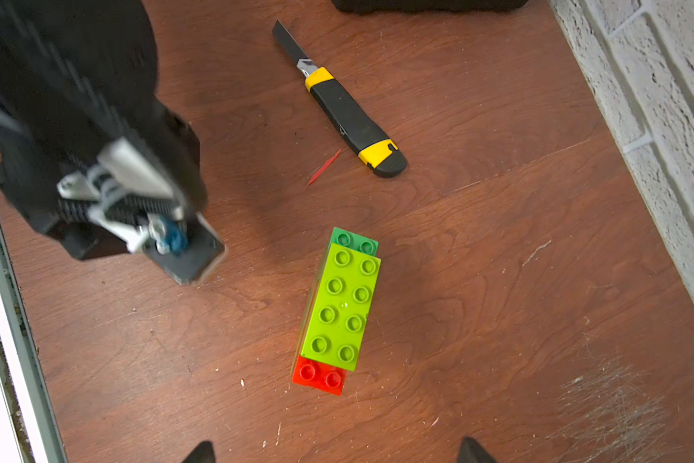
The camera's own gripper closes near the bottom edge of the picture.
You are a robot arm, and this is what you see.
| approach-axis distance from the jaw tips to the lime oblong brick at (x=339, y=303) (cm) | 9 |
